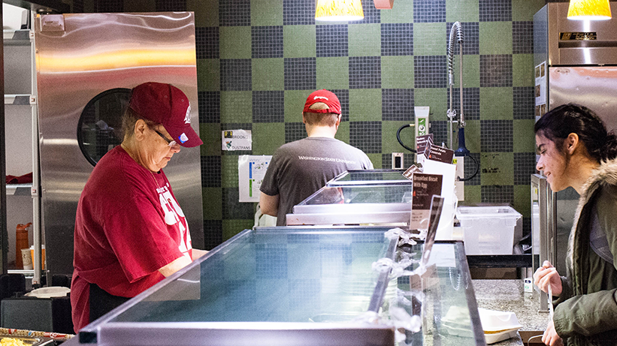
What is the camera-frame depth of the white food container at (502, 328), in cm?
280.3
